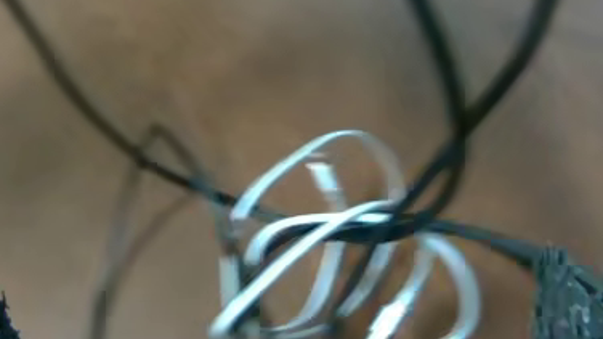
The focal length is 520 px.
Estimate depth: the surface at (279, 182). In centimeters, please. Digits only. 33.8
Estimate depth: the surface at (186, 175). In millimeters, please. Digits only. 348
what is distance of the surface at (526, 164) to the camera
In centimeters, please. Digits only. 33.1
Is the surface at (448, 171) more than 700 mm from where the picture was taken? no
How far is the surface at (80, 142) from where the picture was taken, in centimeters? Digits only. 37.8
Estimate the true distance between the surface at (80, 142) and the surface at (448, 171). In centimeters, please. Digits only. 26.1
